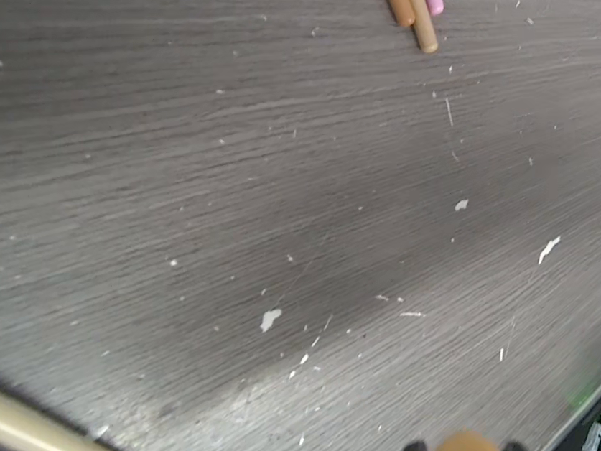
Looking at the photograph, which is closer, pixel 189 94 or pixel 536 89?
pixel 189 94

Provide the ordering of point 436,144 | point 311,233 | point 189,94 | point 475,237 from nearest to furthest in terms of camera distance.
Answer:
point 189,94 < point 311,233 < point 436,144 < point 475,237

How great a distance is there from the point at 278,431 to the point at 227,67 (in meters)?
0.16

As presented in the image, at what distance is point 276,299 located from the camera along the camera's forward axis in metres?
0.24

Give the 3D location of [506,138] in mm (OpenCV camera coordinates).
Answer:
(144, -57, 316)

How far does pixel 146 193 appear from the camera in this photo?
0.21 metres

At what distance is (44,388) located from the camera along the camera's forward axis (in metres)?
0.21

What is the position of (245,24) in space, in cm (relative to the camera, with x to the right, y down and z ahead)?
(-2.1, -8.2, 22.5)

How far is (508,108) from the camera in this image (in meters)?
0.31

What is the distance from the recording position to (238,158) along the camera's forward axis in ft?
0.76

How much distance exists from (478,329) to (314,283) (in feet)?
0.44

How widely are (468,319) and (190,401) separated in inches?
6.79

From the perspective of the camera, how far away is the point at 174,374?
0.743 ft

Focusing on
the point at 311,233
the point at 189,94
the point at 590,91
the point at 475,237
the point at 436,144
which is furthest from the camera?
the point at 590,91

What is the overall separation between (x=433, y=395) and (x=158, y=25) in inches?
9.35

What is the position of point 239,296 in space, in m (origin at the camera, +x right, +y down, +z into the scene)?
(-0.023, 0.029, 0.236)

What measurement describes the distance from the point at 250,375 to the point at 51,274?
0.285 ft

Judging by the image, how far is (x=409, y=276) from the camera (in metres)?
0.28

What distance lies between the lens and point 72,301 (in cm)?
20.8

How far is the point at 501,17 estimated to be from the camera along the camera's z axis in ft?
0.99

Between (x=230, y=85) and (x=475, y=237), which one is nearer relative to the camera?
(x=230, y=85)

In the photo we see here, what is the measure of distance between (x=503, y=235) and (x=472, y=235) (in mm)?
34

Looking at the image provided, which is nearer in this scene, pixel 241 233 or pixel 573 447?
pixel 241 233
